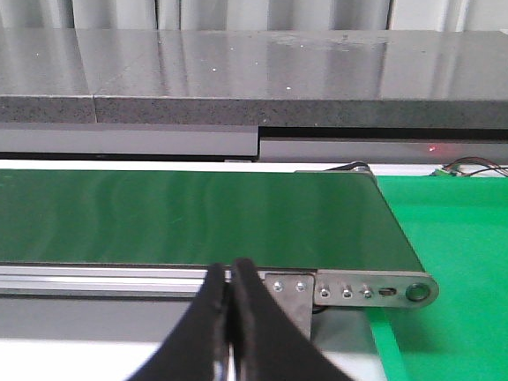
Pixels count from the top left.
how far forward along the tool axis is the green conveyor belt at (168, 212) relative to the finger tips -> ~23.6 centimeters.
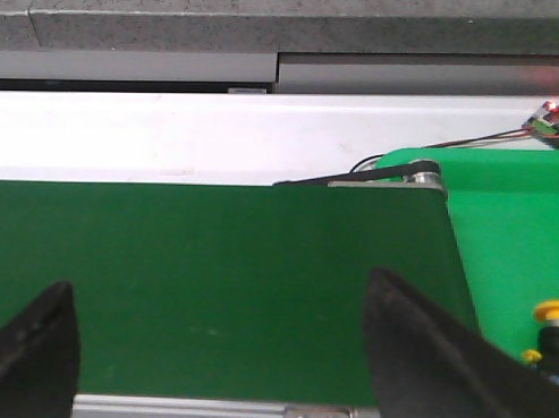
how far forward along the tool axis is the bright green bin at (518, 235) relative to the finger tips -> ~28.9 centimeters.
